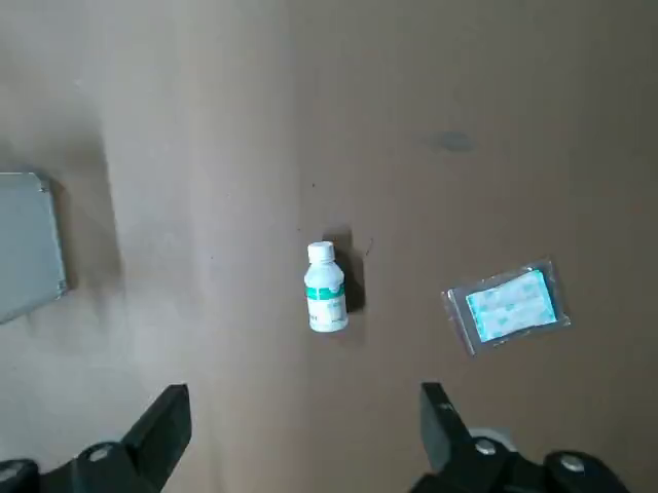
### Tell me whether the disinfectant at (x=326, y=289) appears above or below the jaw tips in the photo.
above

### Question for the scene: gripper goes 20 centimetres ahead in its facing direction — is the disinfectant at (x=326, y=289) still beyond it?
yes

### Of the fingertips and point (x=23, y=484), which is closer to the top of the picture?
the fingertips

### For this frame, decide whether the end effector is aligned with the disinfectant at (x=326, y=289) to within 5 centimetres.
yes

